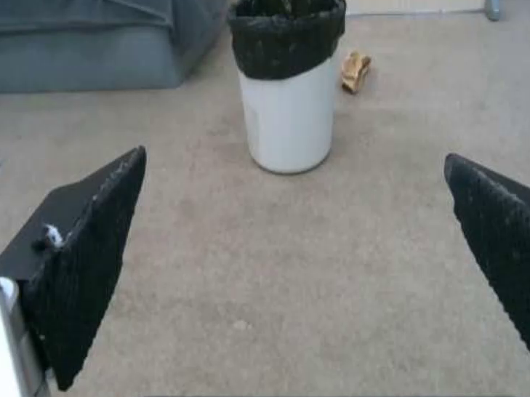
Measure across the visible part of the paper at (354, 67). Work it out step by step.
Actual span ≈ 12.3 cm
Endpoints: (344, 89), (361, 54)
Apparent span = √((361 - 344)² + (89 - 54)²) = 39 px
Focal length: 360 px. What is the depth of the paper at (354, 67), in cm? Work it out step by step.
Distance = focal length × actual span / apparent span = 360 × 12.3 / 39 = 113.5 cm
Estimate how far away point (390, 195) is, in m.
0.708
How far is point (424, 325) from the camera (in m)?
0.499
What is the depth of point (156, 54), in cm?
118.6
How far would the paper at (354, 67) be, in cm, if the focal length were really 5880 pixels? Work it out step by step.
Distance = focal length × actual span / apparent span = 5880 × 12.3 / 39 = 1854.5 cm
